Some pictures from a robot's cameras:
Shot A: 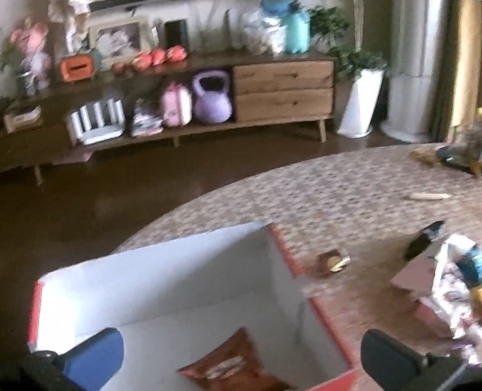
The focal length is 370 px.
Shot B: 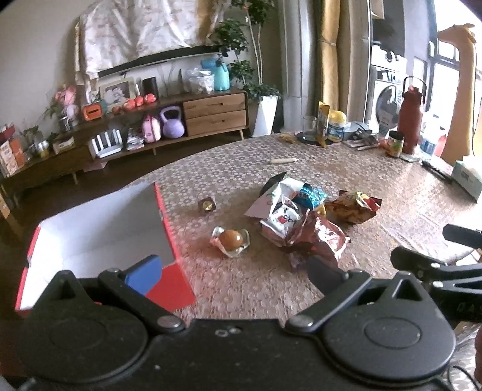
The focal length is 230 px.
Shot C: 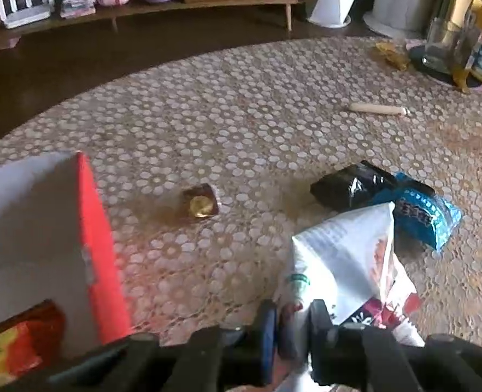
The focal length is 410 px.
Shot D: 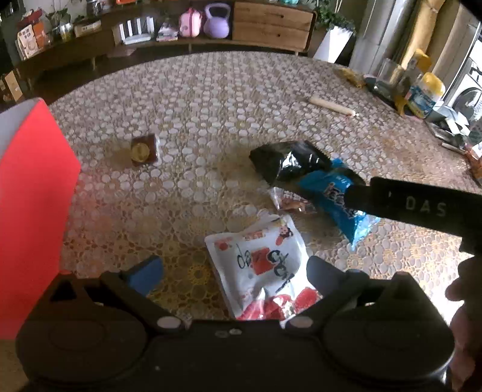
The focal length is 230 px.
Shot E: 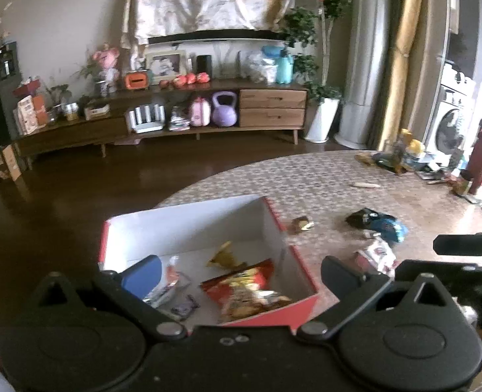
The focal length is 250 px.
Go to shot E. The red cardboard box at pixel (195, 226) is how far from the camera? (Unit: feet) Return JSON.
{"value_ft": 1.4}
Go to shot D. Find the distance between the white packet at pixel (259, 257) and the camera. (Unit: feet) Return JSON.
{"value_ft": 0.5}
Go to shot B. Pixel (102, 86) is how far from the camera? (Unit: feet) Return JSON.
{"value_ft": 5.1}
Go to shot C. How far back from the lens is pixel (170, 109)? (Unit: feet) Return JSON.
{"value_ft": 1.7}
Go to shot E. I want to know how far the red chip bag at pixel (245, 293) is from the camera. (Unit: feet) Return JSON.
{"value_ft": 0.9}
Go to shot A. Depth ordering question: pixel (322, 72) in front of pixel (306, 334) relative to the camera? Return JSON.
{"value": false}
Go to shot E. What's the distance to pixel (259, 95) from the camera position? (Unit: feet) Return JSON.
{"value_ft": 5.5}
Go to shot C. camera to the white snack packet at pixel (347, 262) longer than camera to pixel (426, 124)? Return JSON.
{"value": false}
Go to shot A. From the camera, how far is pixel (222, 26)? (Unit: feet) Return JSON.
{"value_ft": 6.2}
